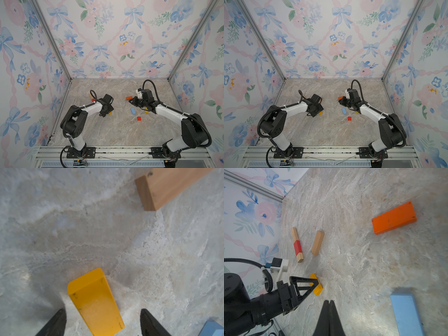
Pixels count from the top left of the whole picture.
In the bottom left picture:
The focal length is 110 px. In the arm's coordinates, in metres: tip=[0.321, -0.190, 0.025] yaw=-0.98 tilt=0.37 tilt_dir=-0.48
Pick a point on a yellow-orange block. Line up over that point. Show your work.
Yellow-orange block: at (95, 304)
Going straight down, the gripper lands at: (103, 313)
Gap right in the picture ≈ -0.008 m
Gap up in the picture ≈ 0.015 m
Picture right, in the arm's axes = (cos(yaw), sin(yaw)) = (cos(-0.98), sin(-0.98)) = (0.557, -0.830)
Picture up, in the arm's axes = (-sin(yaw), cos(yaw)) = (0.830, 0.557)
Move = gap right × picture right + gap up × picture up = -0.008 × (0.557, -0.830) + 0.015 × (0.830, 0.557) = (0.008, 0.015) m
Goal = tip + move = (0.321, -0.190) + (0.008, 0.015) = (0.329, -0.175) m
Distance to move = √(0.008² + 0.015²) = 0.017 m
Lined up already (within 0.02 m)? 0.017 < 0.02, so yes
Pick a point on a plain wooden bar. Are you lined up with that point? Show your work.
Plain wooden bar: at (177, 177)
Going straight down, the gripper lands at: (103, 313)
Gap right in the picture ≈ 0.053 m
Gap up in the picture ≈ 0.101 m
Picture right, in the arm's axes = (cos(yaw), sin(yaw)) = (cos(-0.98), sin(-0.98)) = (0.557, -0.830)
Picture up, in the arm's axes = (-sin(yaw), cos(yaw)) = (0.830, 0.557)
Move = gap right × picture right + gap up × picture up = 0.053 × (0.557, -0.830) + 0.101 × (0.830, 0.557) = (0.113, 0.012) m
Goal = tip + move = (0.321, -0.190) + (0.113, 0.012) = (0.434, -0.178) m
Distance to move = √(0.113² + 0.012²) = 0.114 m
Lined up (within 0.02 m)? 0.114 ≥ 0.02, so no
